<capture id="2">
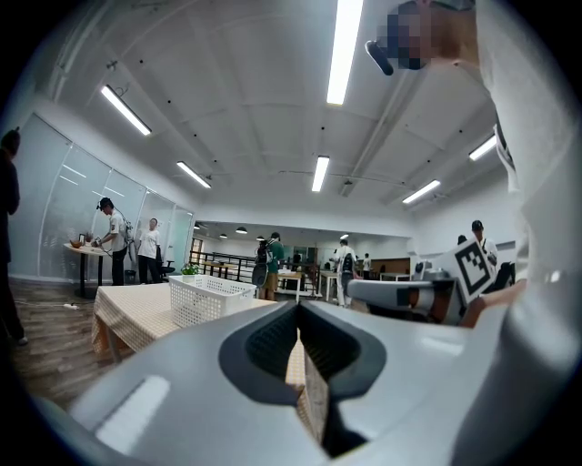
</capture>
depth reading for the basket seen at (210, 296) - 42 cm
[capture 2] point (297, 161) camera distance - 355 cm
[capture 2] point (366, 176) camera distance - 339 cm
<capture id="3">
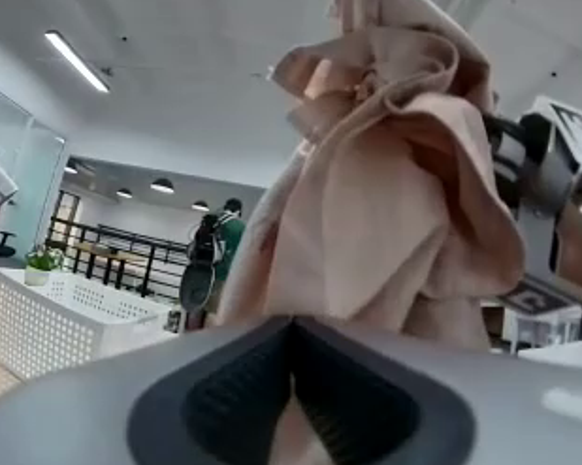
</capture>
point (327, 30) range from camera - 277 cm
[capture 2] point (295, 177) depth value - 416 cm
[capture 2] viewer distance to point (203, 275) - 68 cm
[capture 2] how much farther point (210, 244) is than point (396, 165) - 290 cm
